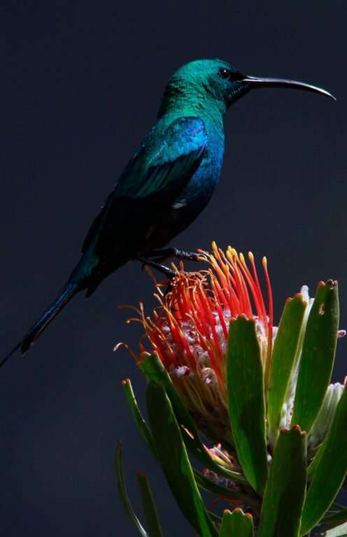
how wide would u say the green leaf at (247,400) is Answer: It measures about 1.2 cm.
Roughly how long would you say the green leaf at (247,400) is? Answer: Estimated 6.0 cm.
